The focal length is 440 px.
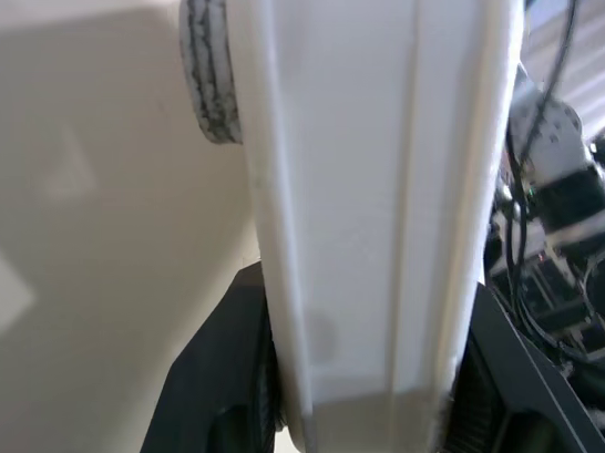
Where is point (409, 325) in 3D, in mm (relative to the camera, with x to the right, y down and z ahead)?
(15, 14, 60)

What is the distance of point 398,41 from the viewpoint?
53 millimetres

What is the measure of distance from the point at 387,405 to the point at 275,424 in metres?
0.02

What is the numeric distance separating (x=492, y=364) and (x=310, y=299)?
27 millimetres

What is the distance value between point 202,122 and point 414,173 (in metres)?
0.03

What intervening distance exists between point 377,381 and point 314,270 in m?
0.02

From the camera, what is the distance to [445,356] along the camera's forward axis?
0.200 ft

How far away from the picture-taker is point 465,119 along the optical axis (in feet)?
0.18

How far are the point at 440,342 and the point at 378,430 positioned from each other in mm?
20

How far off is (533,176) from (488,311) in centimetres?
30.5

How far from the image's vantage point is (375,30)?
52 mm

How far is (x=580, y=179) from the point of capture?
31.9 cm

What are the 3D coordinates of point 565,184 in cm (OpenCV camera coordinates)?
(19.7, -3.2, 32.2)

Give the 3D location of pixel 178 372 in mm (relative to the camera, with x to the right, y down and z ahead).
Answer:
(-18, 21, 62)

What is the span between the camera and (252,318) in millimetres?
69

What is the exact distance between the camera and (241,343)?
64 mm

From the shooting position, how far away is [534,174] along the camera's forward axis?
1.085 ft

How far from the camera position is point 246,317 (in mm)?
70
